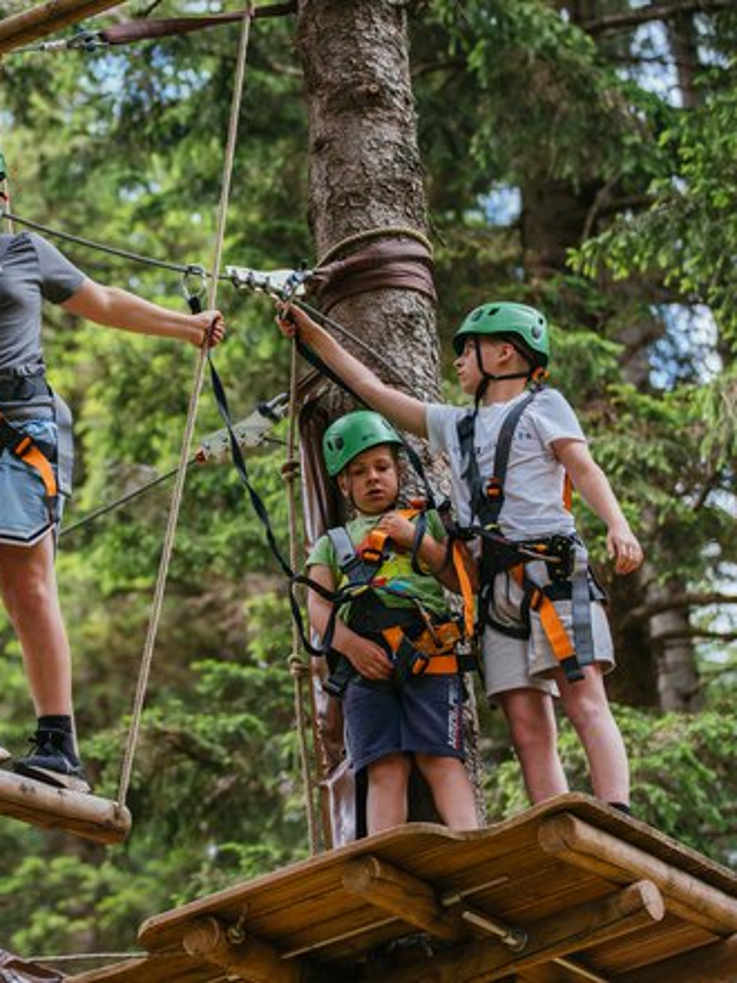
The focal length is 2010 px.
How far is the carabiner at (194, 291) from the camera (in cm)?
615.6
